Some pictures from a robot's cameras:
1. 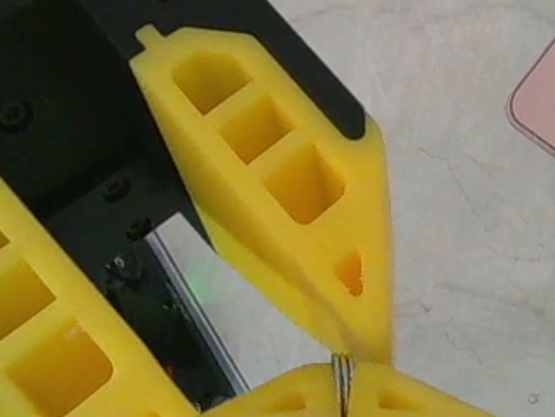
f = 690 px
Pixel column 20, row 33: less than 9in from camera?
yep
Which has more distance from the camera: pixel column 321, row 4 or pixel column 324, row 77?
pixel column 321, row 4
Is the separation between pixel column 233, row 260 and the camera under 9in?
yep
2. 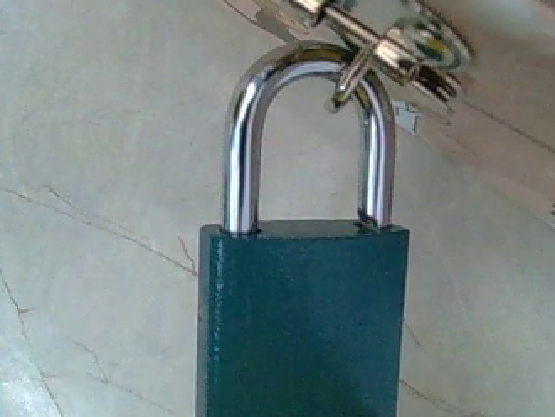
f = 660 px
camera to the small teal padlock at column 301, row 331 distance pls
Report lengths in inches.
around 2.9in
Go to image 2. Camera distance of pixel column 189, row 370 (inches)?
around 5.3in
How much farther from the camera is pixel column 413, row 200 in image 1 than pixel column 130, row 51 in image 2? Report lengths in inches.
13.5in
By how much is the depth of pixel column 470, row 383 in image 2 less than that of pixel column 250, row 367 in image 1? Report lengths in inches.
16.9in
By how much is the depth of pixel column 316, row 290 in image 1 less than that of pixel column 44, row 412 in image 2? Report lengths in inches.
1.4in
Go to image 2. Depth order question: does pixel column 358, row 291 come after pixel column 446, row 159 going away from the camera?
nope
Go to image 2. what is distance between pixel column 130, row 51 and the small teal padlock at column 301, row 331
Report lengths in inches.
around 3.5in
